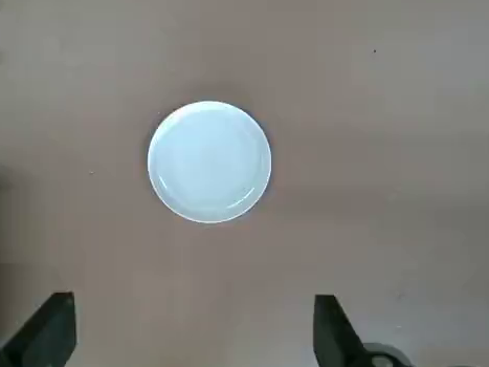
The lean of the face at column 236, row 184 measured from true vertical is 89 deg.
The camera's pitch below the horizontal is 76 deg.
